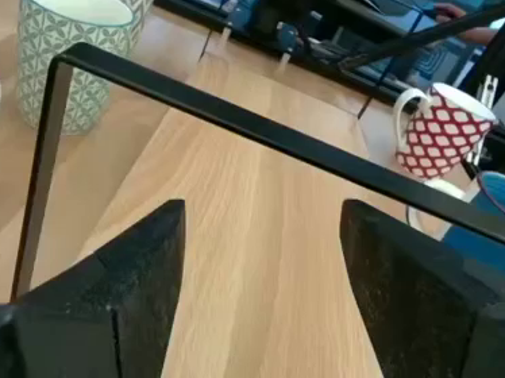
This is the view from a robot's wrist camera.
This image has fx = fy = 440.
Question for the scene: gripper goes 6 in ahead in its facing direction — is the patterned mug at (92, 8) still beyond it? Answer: Yes
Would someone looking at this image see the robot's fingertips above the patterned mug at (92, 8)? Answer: No
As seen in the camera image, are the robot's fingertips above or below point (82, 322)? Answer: Above
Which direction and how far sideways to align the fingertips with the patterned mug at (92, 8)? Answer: Left 4.6 in
